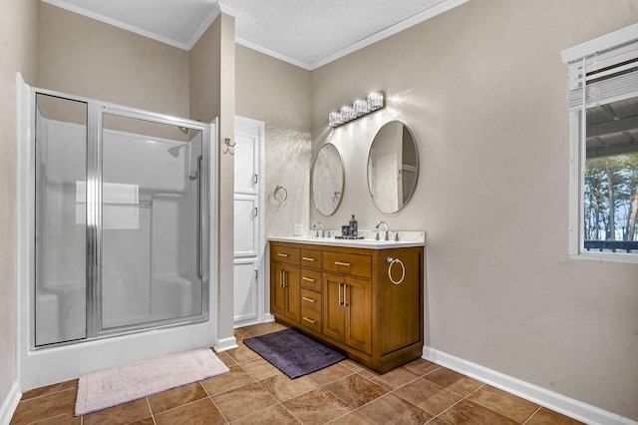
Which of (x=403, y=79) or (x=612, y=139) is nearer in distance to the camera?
(x=612, y=139)

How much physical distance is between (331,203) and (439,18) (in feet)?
6.08

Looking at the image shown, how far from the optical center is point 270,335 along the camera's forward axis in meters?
3.10

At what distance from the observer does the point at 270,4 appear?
277 cm

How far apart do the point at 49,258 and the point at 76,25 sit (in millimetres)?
2026

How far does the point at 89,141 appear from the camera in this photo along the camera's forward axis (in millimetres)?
2367

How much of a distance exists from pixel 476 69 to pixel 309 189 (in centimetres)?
202

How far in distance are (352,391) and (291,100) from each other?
287cm

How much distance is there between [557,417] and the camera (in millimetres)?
1885

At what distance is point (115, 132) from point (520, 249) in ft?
9.40

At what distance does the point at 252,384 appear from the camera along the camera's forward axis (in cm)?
222

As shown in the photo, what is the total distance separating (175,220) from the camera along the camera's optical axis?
107 inches

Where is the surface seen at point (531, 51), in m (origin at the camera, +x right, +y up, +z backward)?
(1.31, 0.99, -2.12)

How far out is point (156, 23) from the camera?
3.08m

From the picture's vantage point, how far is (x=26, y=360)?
209cm

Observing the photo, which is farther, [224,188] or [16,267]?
[224,188]

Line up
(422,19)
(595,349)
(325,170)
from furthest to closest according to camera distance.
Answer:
(325,170)
(422,19)
(595,349)

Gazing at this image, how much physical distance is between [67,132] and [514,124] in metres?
2.93

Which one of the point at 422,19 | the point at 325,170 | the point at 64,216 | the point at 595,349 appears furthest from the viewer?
the point at 325,170

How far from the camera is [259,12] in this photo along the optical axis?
287 centimetres

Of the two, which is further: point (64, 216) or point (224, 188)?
point (224, 188)

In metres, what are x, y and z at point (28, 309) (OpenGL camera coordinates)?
(-1.78, -0.60, -2.10)

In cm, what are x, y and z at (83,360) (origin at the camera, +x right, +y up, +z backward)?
(-156, -98, -228)
